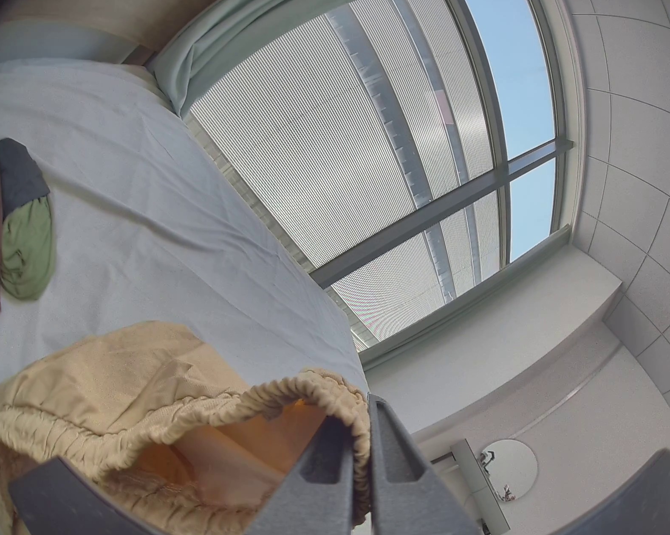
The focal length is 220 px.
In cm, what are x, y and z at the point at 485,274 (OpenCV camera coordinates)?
(149.1, 4.8, 189.5)

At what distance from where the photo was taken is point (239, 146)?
100.6 cm

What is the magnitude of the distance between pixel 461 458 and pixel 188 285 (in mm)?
2352

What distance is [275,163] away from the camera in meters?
1.107

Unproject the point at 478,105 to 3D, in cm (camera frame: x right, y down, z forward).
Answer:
(91.4, -110.7, 109.3)

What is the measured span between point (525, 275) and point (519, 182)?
97.6 cm

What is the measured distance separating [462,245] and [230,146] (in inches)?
68.60

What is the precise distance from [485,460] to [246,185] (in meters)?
3.063

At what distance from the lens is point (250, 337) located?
1.857ft

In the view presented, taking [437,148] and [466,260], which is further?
[466,260]

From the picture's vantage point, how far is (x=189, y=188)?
0.658 m

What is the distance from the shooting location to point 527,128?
1.213m

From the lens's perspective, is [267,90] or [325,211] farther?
[325,211]

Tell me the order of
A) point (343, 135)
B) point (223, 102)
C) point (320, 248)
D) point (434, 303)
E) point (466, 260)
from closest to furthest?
point (223, 102), point (343, 135), point (320, 248), point (466, 260), point (434, 303)

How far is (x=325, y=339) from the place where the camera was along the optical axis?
1.039 m

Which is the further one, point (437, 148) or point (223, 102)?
point (437, 148)

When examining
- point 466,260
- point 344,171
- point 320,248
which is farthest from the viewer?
point 466,260

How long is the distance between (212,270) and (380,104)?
45.26 inches

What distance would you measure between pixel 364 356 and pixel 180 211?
185.2 centimetres

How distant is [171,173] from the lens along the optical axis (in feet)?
1.947

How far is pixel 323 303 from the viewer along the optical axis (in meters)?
1.336

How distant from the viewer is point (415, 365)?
5.946 feet

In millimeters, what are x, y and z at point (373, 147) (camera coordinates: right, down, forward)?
(207, -693, 1171)
